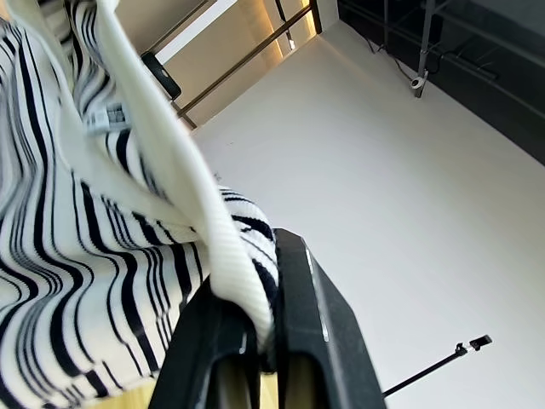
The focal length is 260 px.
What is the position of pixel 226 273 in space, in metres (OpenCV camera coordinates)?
(-0.011, 0.013, 0.060)

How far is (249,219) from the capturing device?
0.240ft

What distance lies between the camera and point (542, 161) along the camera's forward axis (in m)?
1.77

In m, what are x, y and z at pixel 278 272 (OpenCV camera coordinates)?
(0.002, 0.014, 0.066)

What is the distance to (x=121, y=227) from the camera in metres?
0.11

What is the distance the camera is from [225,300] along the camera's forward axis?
0.06 meters

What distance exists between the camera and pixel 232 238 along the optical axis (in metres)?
0.06

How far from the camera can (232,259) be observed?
0.06 meters

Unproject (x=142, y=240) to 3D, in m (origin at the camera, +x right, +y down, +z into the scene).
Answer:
(-0.053, 0.009, 0.105)

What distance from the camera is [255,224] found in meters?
0.07

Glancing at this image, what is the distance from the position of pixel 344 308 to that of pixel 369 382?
0.048 feet

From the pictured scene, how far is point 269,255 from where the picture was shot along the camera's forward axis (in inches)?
2.63

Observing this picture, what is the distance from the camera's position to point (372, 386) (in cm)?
4.9
